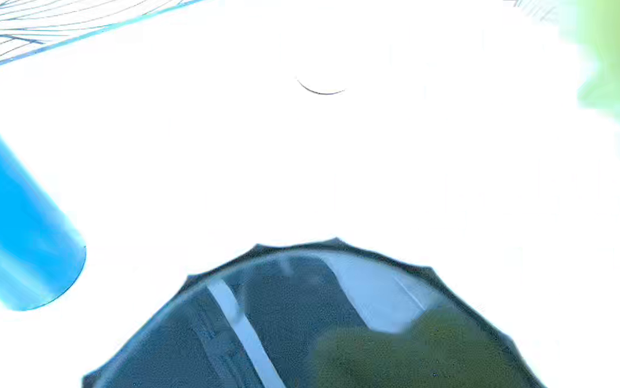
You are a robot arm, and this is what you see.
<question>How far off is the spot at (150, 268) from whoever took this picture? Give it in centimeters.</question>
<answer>29.7</answer>
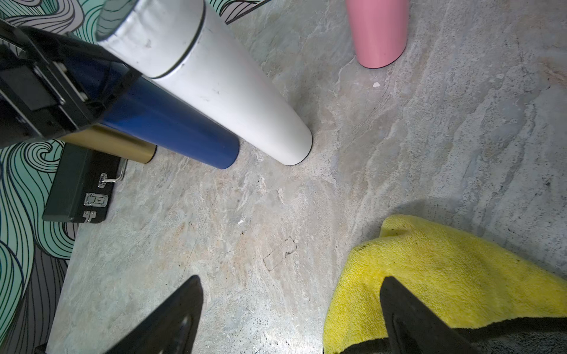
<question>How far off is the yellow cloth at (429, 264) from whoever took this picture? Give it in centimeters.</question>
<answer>16.5</answer>
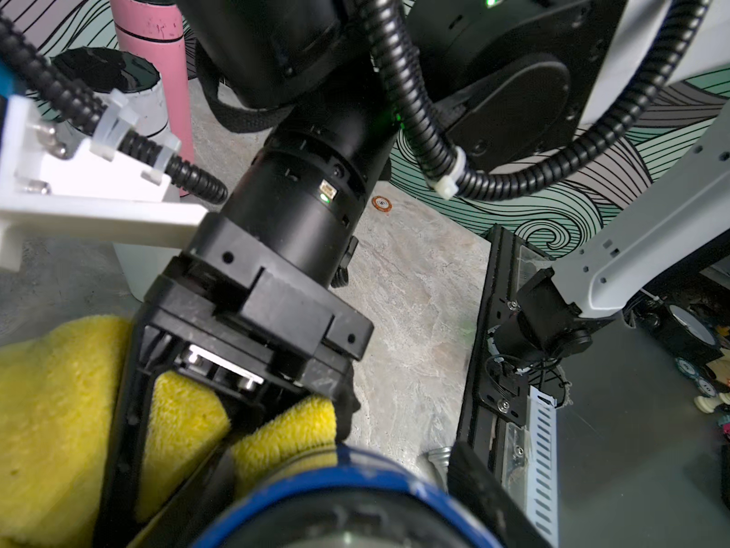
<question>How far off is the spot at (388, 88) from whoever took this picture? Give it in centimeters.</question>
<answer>10.2</answer>
